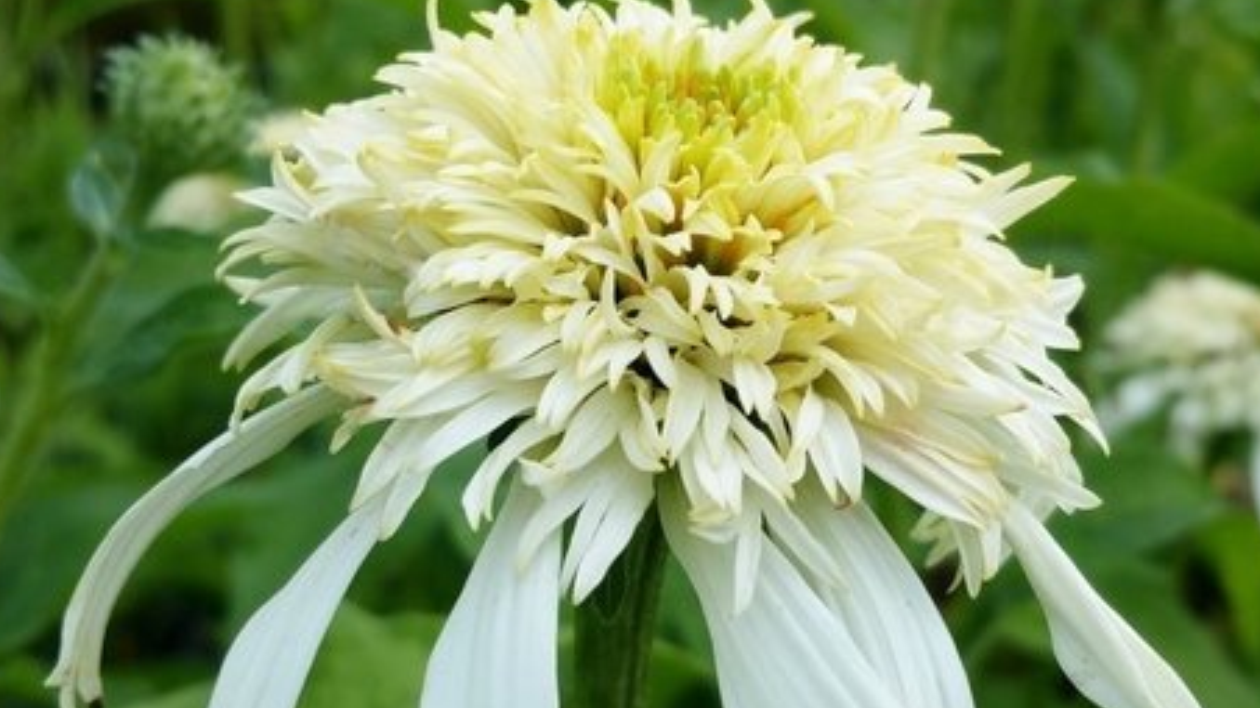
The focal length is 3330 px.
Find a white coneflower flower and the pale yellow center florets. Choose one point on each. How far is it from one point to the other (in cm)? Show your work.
White coneflower flower: pixel (673, 388), depth ≈ 20.8 cm
Pale yellow center florets: pixel (675, 266), depth ≈ 21.4 cm
Difference across the image ≈ 0.8 cm
Depth difference = 21.4 - 20.8 = 0.6 cm
Straight-line distance = sqrt(difference across the image^2 + depth difference^2) = sqrt(0.8^2 + 0.6^2) = 1.0 cm
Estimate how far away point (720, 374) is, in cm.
21.1
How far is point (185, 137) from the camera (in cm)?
27.6
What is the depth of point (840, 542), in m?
0.212
